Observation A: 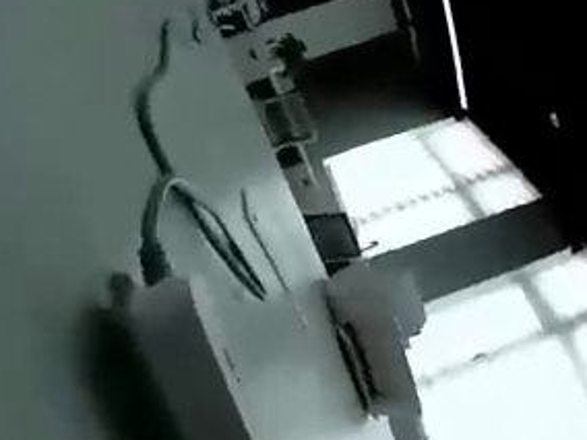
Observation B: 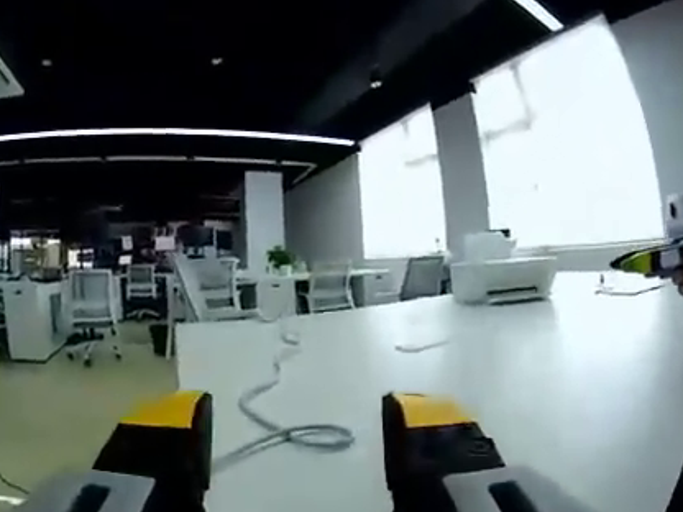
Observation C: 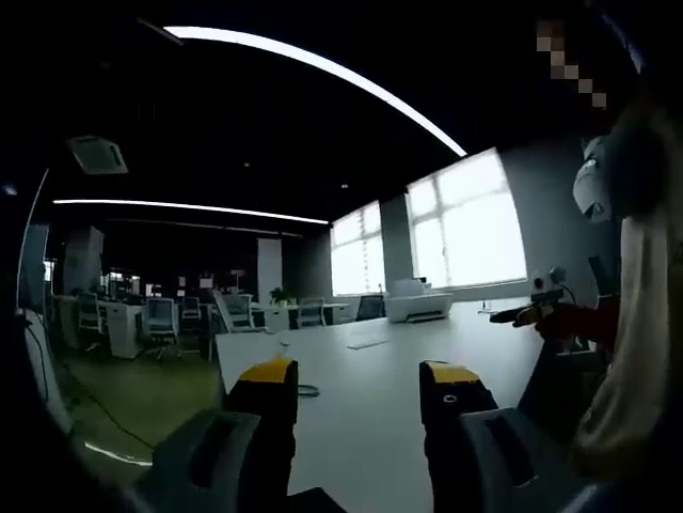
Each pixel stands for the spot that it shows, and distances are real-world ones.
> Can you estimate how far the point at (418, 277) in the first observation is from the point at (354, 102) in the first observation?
roughly 3.07 metres
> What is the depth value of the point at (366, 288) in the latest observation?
roughly 4.38 metres
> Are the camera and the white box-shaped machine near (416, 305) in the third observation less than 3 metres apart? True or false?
true
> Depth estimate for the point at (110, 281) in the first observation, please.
roughly 0.17 metres
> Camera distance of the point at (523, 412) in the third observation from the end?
roughly 2.27 metres
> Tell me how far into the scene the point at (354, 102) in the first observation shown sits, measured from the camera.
roughly 5.62 metres
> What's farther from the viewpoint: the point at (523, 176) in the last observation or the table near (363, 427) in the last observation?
the point at (523, 176) in the last observation
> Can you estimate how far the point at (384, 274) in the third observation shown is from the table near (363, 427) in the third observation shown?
roughly 3.73 metres
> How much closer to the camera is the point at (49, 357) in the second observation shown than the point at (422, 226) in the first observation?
1.42 metres
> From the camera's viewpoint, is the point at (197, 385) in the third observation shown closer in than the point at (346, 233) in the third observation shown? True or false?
true
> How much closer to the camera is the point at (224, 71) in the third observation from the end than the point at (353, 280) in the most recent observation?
3.95 metres
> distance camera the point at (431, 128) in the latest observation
roughly 2.02 metres
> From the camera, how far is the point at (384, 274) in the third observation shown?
roughly 3.95 metres
